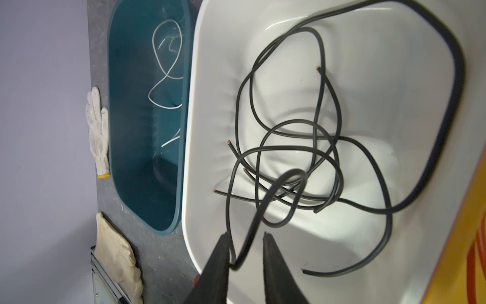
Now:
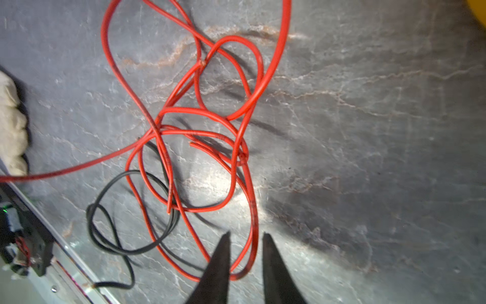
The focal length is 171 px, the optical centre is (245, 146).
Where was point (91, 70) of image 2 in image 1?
[182, 262]
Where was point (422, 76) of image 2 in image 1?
out of view
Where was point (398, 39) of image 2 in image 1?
out of view
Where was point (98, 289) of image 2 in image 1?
out of view
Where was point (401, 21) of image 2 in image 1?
out of view
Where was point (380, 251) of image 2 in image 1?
out of view
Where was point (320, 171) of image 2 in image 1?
out of view
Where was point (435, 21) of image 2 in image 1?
out of view
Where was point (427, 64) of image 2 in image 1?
out of view
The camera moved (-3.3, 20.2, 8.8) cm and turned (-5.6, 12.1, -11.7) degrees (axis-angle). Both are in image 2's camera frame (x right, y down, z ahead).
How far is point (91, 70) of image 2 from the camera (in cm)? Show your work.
Match in image 1: (182, 262)
Lens distortion: small, but non-square pixels can throw off triangulation
Estimated depth ≈ 18.3 cm
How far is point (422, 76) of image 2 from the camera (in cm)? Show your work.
Match in image 1: out of view, so can't triangulate
Estimated depth ≈ 8.4 cm
